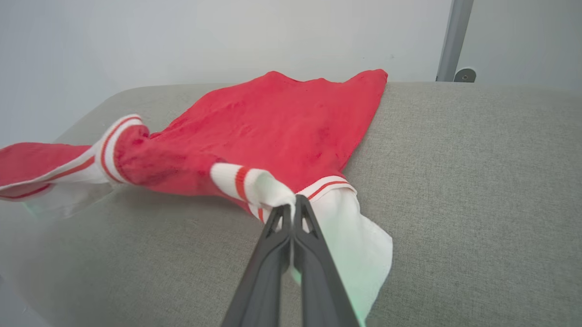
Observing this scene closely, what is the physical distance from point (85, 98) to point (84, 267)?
1.103 metres

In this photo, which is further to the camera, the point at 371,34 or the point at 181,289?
the point at 371,34

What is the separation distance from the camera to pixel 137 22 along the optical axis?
0.688 metres

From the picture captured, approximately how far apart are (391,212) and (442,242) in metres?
0.048

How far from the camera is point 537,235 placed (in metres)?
0.201

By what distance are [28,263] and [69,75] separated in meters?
1.007

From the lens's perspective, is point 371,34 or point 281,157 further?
point 371,34

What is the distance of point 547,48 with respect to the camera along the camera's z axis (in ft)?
1.491

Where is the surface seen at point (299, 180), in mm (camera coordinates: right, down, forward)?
(8, 16, 231)

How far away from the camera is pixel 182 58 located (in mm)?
740

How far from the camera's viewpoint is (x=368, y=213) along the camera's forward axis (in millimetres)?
238

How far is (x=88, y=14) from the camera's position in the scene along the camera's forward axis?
71.7 cm

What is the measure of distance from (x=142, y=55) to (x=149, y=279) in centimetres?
80.5

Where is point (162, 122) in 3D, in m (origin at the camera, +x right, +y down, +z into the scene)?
(-0.239, -0.076, 0.437)

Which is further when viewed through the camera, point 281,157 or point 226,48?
point 226,48

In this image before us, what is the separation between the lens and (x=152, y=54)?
0.767m

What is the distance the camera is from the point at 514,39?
46.8 centimetres

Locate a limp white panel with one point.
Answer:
(355, 237)
